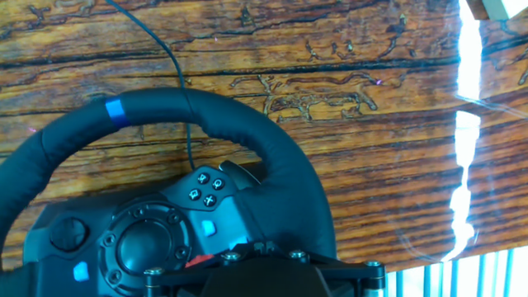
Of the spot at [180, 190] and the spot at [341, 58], the spot at [341, 58] is lower.
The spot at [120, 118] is 3.5 inches above the work surface.
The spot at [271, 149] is 5.3 inches above the work surface.
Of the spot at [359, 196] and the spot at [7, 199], the spot at [7, 199] is higher.
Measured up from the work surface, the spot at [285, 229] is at 7.0 inches.
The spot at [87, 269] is 6.8 inches above the work surface.
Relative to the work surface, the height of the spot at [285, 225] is 7.0 inches.
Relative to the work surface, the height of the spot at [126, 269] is 6.9 inches.
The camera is 16.4 inches above the work surface.
